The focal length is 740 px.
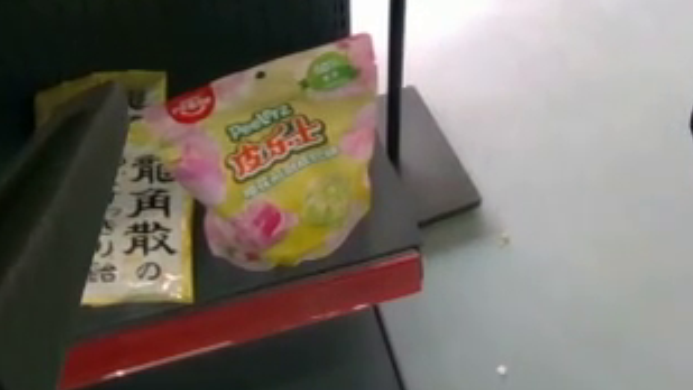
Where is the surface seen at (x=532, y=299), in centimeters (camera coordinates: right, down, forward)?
(31.0, 17.2, 123.7)

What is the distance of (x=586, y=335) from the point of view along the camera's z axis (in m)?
1.206

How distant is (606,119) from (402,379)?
716mm

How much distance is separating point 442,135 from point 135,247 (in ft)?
2.734

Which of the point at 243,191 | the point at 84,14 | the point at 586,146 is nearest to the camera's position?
the point at 243,191

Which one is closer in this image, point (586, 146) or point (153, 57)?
point (153, 57)

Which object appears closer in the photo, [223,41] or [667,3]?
[223,41]

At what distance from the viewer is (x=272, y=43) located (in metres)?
0.817

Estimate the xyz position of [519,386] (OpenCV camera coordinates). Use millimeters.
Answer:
(268, 294, 1163)

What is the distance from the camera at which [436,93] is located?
1457mm

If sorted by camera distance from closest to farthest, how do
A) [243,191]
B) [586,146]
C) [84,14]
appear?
1. [243,191]
2. [84,14]
3. [586,146]

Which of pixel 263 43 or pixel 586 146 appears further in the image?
pixel 586 146

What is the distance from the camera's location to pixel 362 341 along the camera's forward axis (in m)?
1.049

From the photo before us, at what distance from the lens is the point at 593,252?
4.211 ft

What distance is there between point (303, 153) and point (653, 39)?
48.05 inches

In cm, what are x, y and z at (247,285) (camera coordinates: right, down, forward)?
(-8.4, 7.9, 65.3)

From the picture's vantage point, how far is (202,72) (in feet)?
2.695

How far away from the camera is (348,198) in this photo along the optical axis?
64.3 cm

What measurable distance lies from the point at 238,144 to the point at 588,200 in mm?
939

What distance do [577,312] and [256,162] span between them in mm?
821

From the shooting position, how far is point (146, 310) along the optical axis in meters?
0.641

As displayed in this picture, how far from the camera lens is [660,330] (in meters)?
1.212

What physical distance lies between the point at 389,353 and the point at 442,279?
250 millimetres
